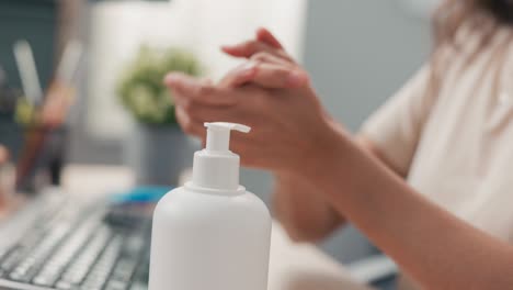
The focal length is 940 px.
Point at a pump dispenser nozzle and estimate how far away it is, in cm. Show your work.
Position in the image: (217, 159)
Opposite edges: (211, 190), (225, 122)
Size in pixels = sqrt((225 - 211)^2 + (190 - 122)^2) = 69 px
Real size ≈ 4.8 cm
Depth = focal length * real size / size in pixels = 940 * 4.8 / 69 = 65.4 cm
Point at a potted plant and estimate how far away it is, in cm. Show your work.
Position in the image: (156, 115)
Opposite edges: (155, 48), (157, 183)
Size in pixels = sqrt((157 - 155)^2 + (183 - 48)^2) = 135 px
Real size ≈ 19.6 cm
Depth = focal length * real size / size in pixels = 940 * 19.6 / 135 = 136.5 cm
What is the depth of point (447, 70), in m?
1.075
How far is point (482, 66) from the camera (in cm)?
101.5
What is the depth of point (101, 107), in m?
1.851
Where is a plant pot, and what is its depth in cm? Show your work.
Position in the image: (159, 154)
Opposite edges: (125, 155), (193, 152)
Size in pixels = sqrt((193 - 125)^2 + (155 - 152)^2) = 68 px
Real size ≈ 9.9 cm
Depth = focal length * real size / size in pixels = 940 * 9.9 / 68 = 136.9 cm
